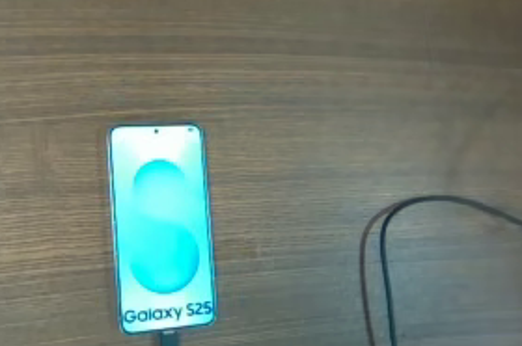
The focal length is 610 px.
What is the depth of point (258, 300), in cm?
45.4
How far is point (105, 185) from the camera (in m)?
0.430
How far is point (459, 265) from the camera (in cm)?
51.3
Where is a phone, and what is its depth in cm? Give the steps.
Location: (157, 153)
Edges: (154, 127), (168, 327)
Size in the image = √((168 − 154)² + (327 − 127)²) = 200 px
Actual size ≈ 14.2 cm
Distance from the camera = focal length × actual size / size in the image = 610 × 14.2 / 200 = 43.3 cm
